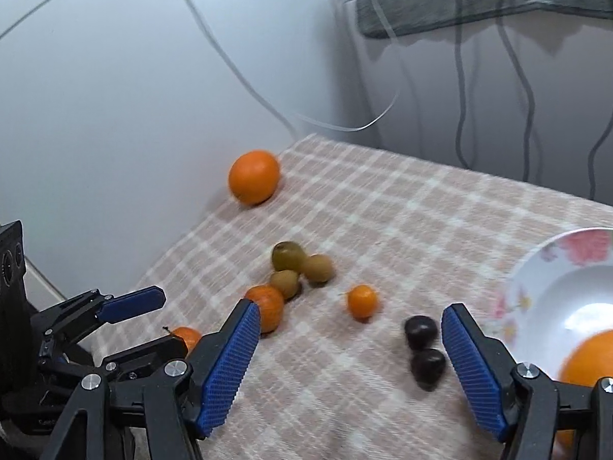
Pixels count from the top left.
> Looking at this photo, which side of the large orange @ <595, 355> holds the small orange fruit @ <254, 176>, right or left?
left
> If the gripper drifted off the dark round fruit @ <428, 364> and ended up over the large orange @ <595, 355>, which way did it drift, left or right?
right
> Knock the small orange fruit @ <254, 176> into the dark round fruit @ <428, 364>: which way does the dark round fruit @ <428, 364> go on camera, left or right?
right
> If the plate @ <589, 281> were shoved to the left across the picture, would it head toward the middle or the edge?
the middle
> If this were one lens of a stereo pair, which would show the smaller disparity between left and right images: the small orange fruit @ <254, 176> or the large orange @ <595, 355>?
the small orange fruit
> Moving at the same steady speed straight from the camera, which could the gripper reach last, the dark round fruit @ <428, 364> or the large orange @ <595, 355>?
the dark round fruit
